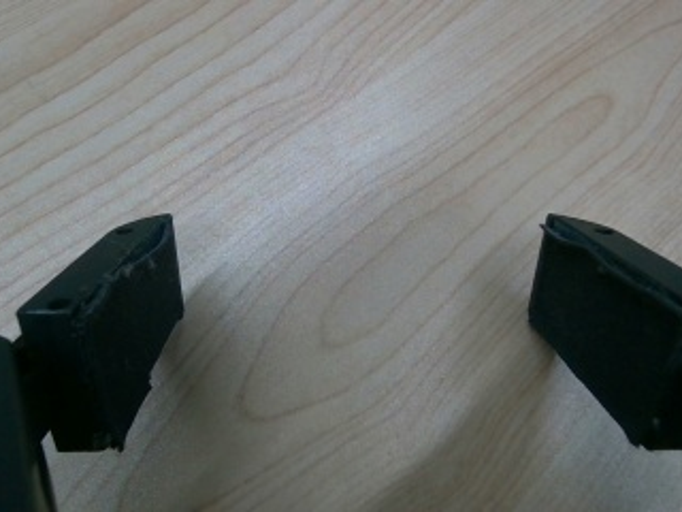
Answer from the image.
**If I'm looking through this camera, how far away is pixel (x=143, y=417), in inches? Digits only.**
3.6

**Can you tell how far pixel (x=335, y=323) is from the camera, in inches? Digits only.**
3.9

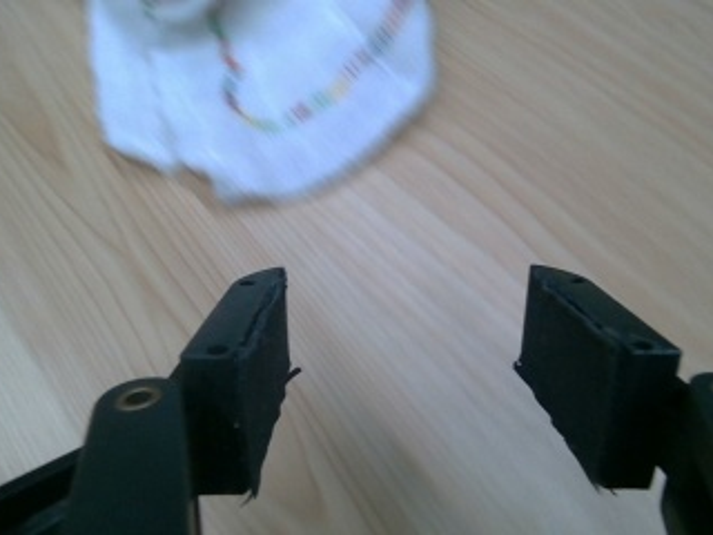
**If I'm looking through this camera, how far away is pixel (x=221, y=181), in inches? Digits only.**
7.1

**Can you tell how far pixel (x=682, y=364) is from the camera, in inches? Digits only.**
6.3

